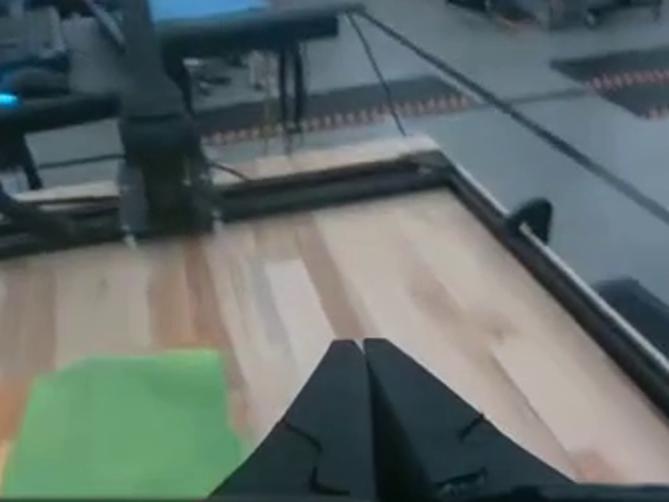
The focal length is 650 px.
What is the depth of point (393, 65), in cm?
414.9
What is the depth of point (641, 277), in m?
2.115
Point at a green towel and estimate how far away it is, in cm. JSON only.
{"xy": [129, 439], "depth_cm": 42.4}
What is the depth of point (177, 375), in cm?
44.7
